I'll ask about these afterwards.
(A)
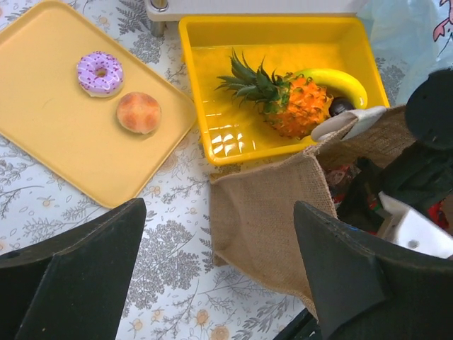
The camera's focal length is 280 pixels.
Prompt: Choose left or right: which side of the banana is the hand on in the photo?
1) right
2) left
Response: 2

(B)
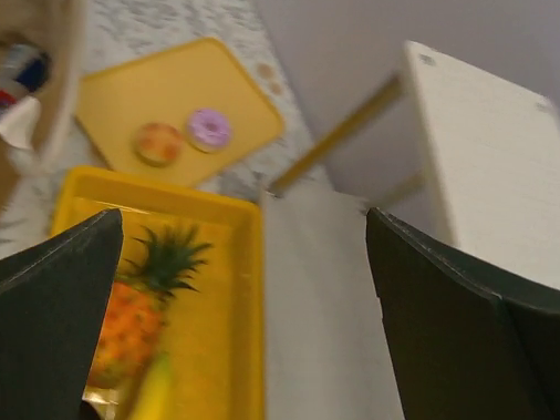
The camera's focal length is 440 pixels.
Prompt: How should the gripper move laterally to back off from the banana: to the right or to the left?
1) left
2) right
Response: 2

